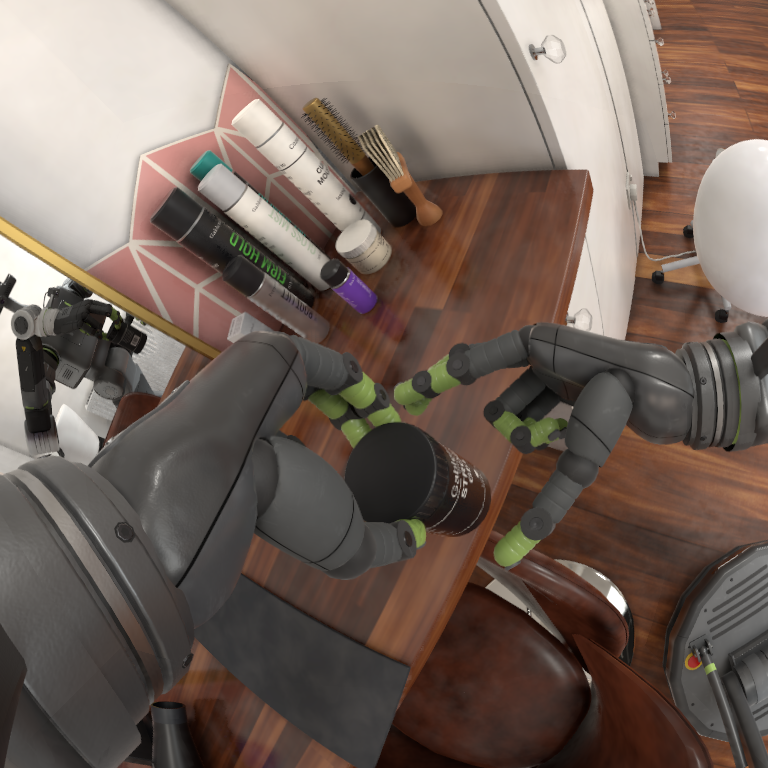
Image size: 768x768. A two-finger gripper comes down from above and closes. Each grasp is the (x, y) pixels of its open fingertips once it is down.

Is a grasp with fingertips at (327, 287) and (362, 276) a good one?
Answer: Yes

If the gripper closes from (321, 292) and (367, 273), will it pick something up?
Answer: Yes

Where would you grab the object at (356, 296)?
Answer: [[329, 298], [358, 266]]

